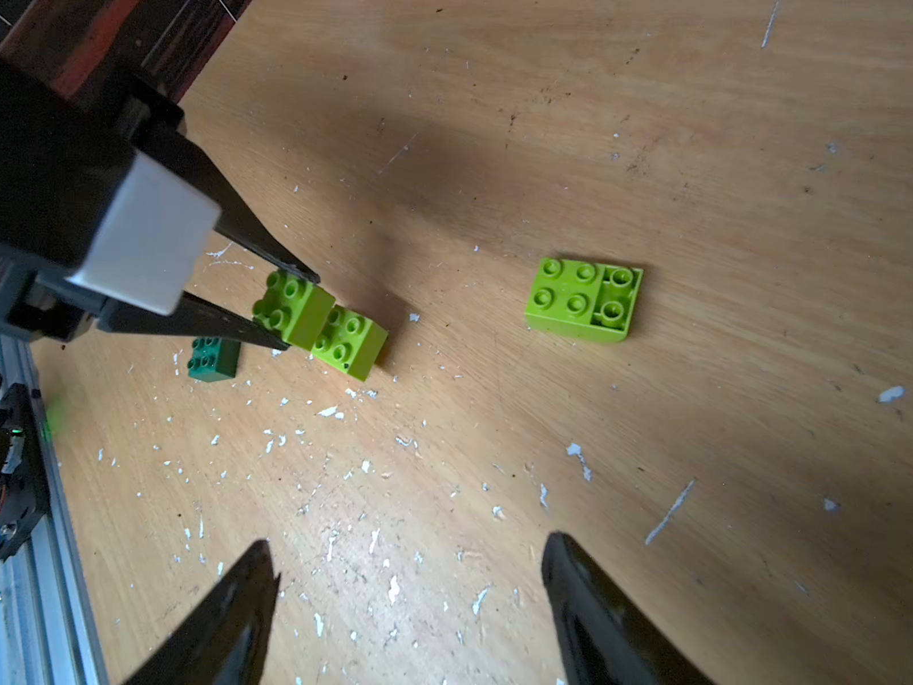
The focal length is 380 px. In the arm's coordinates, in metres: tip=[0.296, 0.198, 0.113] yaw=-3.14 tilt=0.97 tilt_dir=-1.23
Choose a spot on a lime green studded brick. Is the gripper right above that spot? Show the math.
Lime green studded brick: at (582, 298)
Going straight down, the gripper lands at: (499, 543)
Gap right in the image ≈ 0.054 m
Gap up in the image ≈ 0.101 m
Image right, in the arm's axes = (cos(yaw), sin(yaw)) = (cos(-3.14), sin(-3.14)) = (-1.000, -0.002)
Image up, in the arm's axes = (-sin(yaw), cos(yaw)) = (0.002, -1.000)
Move = gap right × image right + gap up × image up = 0.054 × (-1.000, -0.002) + 0.101 × (0.002, -1.000) = (-0.054, -0.101) m
New position = tip + move = (0.296, 0.198) + (-0.054, -0.101) = (0.242, 0.097) m
Distance to move = √((-0.054)² + (-0.101)²) = 0.115 m
Lined up (within 0.02 m)? 0.115 ≥ 0.02, so no
